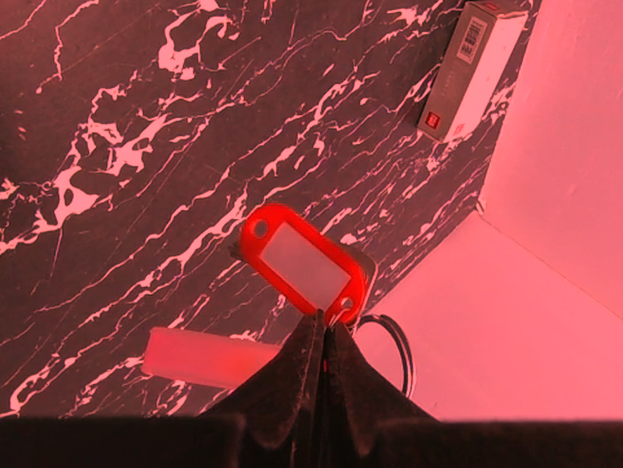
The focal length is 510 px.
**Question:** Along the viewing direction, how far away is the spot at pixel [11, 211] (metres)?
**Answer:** around 0.229 m

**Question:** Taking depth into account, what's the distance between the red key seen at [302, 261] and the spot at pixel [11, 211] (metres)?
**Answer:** around 0.148 m

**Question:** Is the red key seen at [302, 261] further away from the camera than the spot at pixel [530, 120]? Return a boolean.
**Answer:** false

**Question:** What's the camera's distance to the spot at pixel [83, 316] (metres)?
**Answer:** around 0.303 m

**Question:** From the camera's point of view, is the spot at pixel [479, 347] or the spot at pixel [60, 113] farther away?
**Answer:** the spot at pixel [479, 347]

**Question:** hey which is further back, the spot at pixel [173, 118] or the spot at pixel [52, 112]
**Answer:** the spot at pixel [173, 118]

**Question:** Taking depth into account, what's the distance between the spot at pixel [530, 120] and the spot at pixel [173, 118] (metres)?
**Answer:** around 0.535 m

